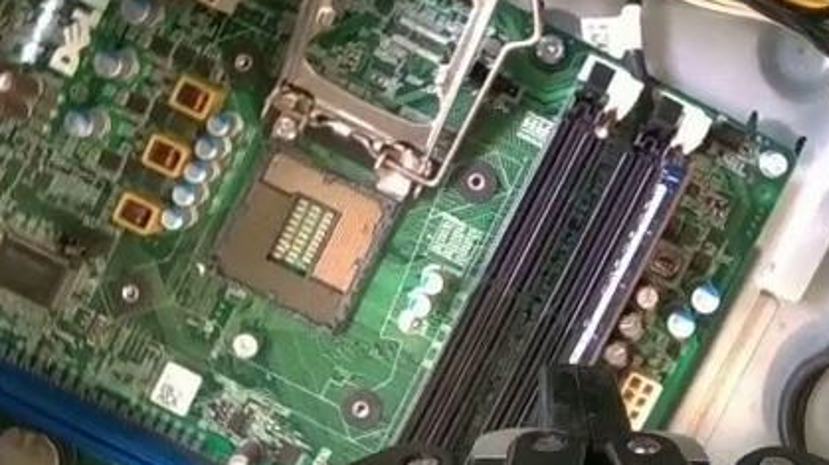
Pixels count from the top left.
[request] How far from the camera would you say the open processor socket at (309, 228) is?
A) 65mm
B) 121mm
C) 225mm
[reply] C
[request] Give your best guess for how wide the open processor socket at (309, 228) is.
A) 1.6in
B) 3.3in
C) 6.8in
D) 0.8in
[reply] A
